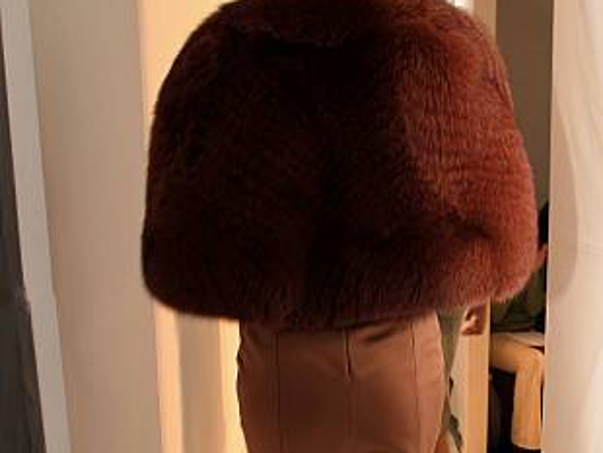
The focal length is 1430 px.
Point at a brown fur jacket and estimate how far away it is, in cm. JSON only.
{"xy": [337, 162], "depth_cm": 195.8}
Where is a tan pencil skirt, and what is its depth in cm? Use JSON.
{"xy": [339, 446], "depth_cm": 213.3}
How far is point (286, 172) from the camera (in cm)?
195.2
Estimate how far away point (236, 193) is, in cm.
195.4
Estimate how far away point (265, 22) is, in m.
1.943
